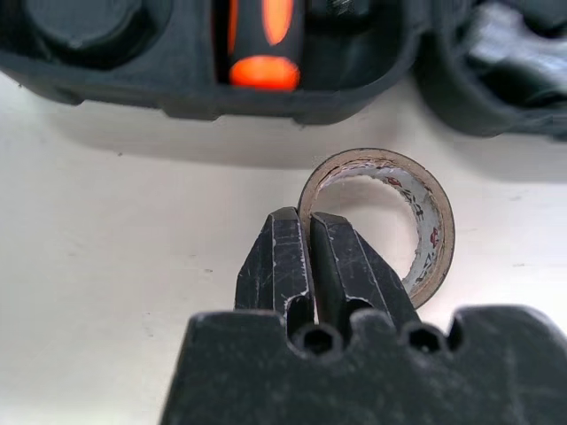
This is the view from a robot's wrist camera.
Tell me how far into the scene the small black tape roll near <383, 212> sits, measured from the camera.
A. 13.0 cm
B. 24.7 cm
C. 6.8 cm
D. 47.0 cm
A.
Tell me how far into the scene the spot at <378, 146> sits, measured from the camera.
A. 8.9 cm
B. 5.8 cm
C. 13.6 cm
C.
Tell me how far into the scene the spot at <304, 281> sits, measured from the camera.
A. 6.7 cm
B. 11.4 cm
A.
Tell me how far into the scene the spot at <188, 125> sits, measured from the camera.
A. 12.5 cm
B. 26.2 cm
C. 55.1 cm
A.
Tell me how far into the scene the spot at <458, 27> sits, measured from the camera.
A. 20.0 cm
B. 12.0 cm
B.
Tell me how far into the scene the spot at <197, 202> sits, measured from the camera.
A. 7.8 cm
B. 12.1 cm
B.
